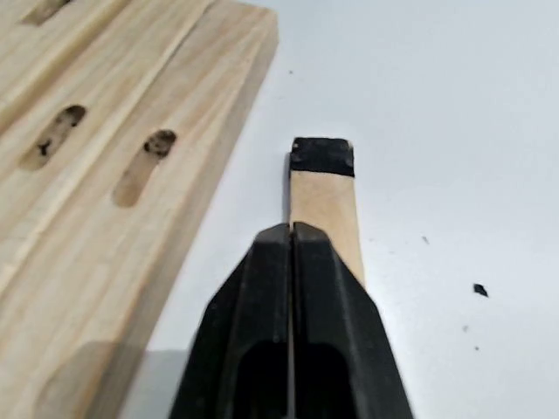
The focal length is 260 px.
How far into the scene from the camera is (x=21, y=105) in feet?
0.326

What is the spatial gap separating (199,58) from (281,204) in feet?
0.254

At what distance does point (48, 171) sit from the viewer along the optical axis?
89 mm

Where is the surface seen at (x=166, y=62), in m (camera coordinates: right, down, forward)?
(-0.052, -0.071, 0.118)

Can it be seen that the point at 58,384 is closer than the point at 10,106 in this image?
Yes

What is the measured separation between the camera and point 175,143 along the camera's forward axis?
0.099m

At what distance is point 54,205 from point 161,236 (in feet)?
0.119

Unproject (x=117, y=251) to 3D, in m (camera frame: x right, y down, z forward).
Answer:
(-0.050, 0.009, 0.079)

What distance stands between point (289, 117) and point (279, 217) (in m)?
0.056

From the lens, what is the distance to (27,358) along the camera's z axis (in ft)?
0.215

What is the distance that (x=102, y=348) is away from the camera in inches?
2.68

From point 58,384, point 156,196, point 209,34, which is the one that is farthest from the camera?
point 209,34

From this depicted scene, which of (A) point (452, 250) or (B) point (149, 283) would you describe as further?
(A) point (452, 250)

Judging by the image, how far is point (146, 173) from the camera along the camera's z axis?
93 millimetres

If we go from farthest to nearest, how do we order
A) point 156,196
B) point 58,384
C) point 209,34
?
point 209,34
point 156,196
point 58,384

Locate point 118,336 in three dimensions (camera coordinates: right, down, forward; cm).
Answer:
(-4.3, 3.0, 7.0)

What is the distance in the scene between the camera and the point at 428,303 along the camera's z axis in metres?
0.094

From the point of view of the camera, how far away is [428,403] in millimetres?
80

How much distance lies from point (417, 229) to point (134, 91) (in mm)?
128

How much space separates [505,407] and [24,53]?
222mm

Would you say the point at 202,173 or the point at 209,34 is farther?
the point at 209,34

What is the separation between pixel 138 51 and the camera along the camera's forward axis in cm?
11.8
